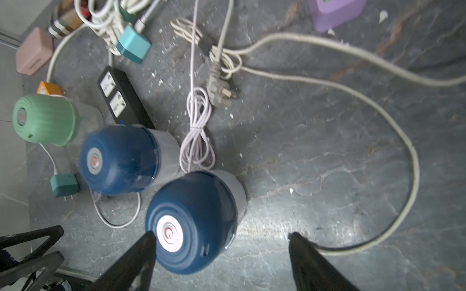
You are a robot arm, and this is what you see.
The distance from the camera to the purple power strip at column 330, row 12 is 17 cm.
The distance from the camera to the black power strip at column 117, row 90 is 31 cm.
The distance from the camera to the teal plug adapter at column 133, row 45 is 29 cm.
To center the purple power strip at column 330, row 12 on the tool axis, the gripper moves 11 cm right and 13 cm up.
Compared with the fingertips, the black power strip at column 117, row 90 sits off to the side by 21 cm left.
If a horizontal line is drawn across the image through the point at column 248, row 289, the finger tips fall above it.
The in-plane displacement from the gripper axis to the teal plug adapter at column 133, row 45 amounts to 16 cm left and 11 cm up.
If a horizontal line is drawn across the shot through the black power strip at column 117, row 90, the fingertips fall below it.
